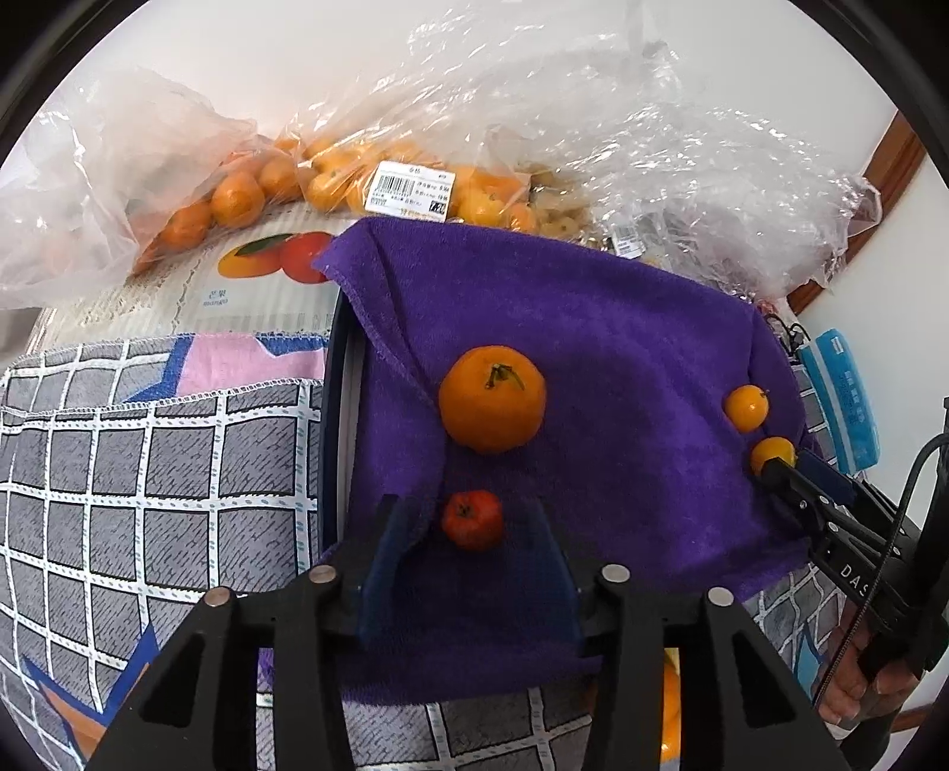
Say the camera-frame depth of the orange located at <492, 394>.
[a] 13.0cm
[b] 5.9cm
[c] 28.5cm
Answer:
a
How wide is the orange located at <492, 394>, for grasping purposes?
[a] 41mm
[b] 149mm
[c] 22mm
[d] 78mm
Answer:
a
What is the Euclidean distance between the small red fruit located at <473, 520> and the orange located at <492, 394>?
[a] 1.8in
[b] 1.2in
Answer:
a
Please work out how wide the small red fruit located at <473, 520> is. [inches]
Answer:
0.9in
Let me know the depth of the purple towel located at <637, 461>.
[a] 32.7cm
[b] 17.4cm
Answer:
b
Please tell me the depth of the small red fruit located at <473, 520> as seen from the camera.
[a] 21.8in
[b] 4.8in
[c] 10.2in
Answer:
b
